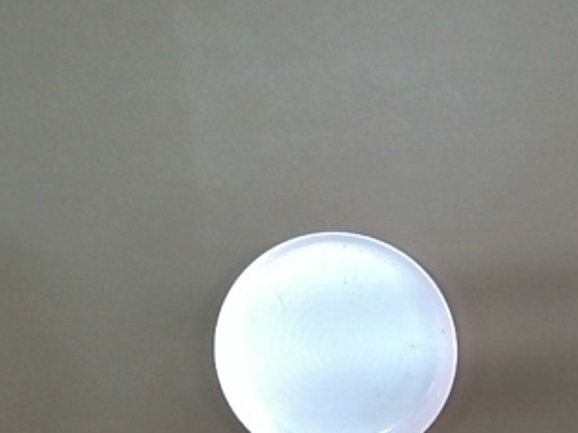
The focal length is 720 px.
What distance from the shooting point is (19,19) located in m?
0.583

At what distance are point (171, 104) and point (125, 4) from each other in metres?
0.079

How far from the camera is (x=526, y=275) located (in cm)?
53.3

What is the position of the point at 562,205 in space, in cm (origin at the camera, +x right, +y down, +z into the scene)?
(20.7, -0.9, 52.5)

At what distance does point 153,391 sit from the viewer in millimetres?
588

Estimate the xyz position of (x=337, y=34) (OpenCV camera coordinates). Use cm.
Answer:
(3.7, -13.3, 54.5)

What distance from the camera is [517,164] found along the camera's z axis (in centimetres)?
52.9

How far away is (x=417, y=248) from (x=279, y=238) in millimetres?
106

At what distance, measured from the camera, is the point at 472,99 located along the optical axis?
53.2 cm

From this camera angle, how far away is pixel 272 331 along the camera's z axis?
0.565 m

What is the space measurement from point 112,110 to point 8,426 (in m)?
0.269

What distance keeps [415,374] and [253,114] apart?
234 mm

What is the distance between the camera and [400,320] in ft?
1.797

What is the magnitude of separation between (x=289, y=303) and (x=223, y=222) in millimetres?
80

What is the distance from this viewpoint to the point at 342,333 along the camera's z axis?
0.557 metres

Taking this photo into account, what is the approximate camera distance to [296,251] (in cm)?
55.5

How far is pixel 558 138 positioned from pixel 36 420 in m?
0.470

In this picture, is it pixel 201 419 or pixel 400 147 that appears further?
pixel 201 419

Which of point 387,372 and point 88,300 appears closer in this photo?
point 387,372

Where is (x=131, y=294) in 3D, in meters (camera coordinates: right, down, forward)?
(-0.121, 0.062, 0.585)

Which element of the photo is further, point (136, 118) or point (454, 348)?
point (136, 118)
